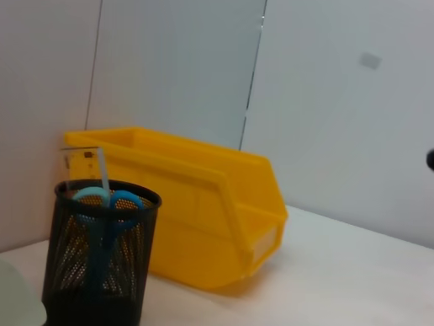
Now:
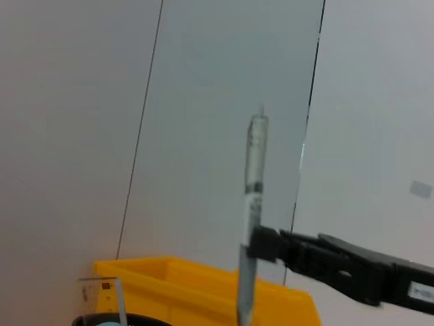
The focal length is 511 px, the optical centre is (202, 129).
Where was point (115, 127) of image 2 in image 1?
out of view
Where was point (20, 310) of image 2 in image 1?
out of view
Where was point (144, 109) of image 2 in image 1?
out of view
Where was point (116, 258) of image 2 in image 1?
[85, 129]
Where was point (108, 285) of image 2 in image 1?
[90, 154]
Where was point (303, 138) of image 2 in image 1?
[262, 11]
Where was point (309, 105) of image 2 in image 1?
out of view
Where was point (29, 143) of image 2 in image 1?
out of view
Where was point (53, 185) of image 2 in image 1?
[18, 58]
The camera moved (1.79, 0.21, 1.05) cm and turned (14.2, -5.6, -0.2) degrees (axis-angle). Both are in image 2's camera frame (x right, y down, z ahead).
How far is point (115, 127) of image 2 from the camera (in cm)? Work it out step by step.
Match in image 1: out of view, so can't triangulate
Depth by eye ≈ 55.2 cm
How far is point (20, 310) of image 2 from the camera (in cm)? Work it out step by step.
Match in image 1: out of view, so can't triangulate
Depth by eye ≈ 47.5 cm
